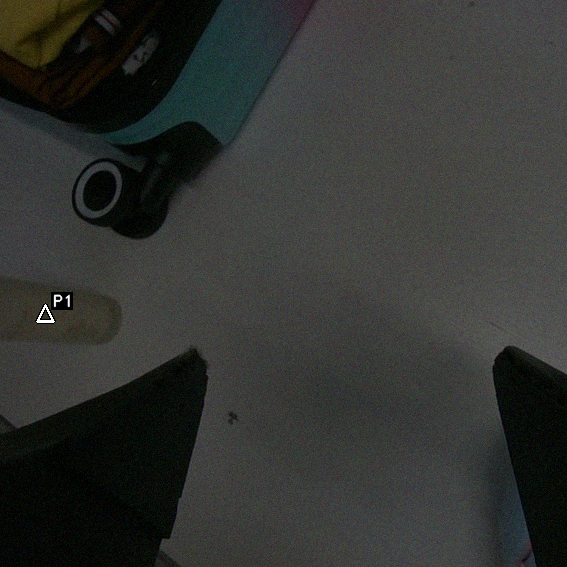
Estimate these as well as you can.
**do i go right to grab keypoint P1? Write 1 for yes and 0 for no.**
0

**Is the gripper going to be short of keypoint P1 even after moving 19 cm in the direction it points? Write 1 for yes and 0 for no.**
0

